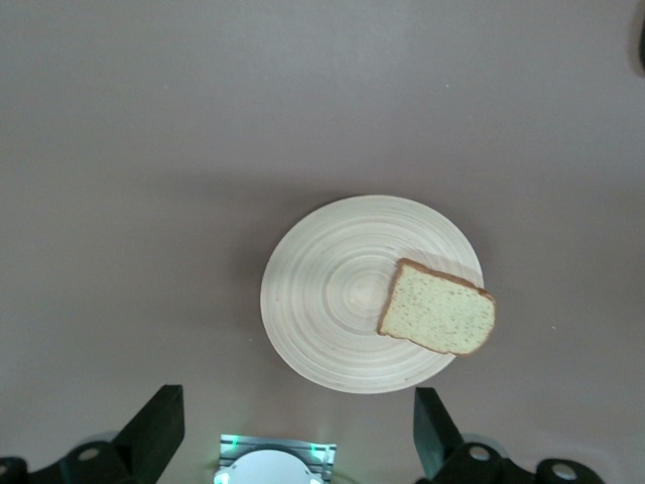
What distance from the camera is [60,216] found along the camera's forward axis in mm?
512

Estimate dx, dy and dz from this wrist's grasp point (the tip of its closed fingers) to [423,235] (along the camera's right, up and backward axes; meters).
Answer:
(0.137, 0.077, -0.342)

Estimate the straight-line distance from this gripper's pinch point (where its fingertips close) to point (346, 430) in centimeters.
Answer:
54.8

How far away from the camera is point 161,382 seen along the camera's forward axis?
609 millimetres

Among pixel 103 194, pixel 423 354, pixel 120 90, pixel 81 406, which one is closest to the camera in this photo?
pixel 120 90

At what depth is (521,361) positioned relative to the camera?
0.609m

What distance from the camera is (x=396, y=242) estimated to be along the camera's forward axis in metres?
0.518

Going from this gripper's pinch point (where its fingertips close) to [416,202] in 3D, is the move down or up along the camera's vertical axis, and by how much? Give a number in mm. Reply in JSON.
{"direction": "up", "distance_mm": 117}

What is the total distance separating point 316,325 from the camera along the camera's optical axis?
0.561 m

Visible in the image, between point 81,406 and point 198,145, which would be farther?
point 81,406

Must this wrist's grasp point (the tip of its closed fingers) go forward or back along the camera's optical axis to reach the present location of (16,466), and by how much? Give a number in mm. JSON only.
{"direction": "back", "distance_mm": 67}

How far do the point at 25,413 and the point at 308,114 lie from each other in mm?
650

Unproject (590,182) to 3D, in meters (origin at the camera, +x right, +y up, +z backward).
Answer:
(0.349, 0.085, -0.511)

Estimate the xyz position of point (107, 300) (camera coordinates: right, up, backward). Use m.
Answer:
(-0.314, -0.078, -0.557)

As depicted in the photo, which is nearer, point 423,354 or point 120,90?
point 120,90

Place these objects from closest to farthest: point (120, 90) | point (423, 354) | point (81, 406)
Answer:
point (120, 90) → point (423, 354) → point (81, 406)

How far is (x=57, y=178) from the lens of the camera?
0.495 m

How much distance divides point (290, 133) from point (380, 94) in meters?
0.119

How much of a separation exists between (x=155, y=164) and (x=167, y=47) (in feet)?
0.452

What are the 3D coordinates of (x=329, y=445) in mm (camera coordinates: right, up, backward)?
(6, -339, -662)

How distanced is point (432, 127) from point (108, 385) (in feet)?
2.011

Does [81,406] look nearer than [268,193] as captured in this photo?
No

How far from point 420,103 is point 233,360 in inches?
17.79

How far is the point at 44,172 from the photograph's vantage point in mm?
492

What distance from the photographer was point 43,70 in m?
0.452

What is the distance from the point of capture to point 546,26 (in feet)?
1.466

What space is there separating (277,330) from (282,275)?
0.081 m
